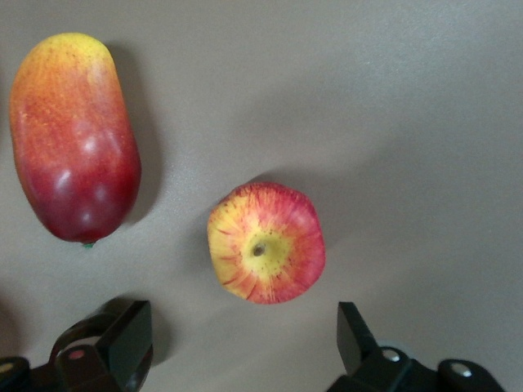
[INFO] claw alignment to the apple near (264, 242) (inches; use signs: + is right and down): (0.4, -1.5)
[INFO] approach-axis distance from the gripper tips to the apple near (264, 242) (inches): 0.3
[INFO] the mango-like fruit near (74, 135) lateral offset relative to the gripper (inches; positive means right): -3.6
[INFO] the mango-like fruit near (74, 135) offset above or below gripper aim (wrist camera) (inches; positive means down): -3.8
